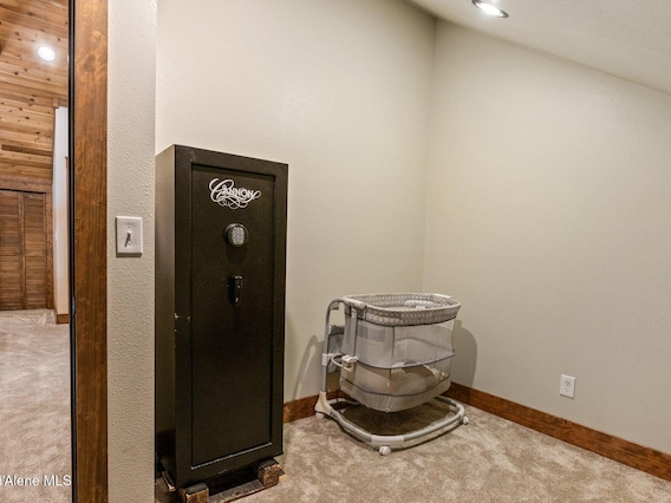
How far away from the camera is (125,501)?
4.01ft

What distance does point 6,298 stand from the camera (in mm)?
2834

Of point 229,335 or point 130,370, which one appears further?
point 229,335

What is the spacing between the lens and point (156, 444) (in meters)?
1.65

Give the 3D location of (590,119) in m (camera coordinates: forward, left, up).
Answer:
(2.10, -1.42, 0.74)

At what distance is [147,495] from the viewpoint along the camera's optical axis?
1262 mm

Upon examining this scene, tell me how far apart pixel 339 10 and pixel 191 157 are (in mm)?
1635

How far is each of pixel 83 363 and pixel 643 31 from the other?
209cm

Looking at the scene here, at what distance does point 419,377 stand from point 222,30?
83.7 inches

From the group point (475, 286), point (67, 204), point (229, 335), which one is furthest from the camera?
point (475, 286)

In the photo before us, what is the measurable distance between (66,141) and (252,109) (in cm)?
102

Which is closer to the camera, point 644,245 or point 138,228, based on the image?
point 138,228

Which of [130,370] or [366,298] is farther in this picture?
[366,298]

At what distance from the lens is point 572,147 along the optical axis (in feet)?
7.13

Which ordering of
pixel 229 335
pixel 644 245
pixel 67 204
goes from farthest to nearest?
pixel 644 245
pixel 229 335
pixel 67 204

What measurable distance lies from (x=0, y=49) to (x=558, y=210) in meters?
3.64

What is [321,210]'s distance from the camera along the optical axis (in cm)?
236

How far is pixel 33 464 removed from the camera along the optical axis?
1.53m

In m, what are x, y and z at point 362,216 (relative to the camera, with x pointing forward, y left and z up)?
(2.57, -0.18, 0.24)

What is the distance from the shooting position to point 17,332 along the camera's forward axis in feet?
8.33

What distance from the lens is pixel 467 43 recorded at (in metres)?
2.66

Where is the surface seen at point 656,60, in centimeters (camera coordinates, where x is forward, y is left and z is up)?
(147, -125, 74)

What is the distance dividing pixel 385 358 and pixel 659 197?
1583 millimetres
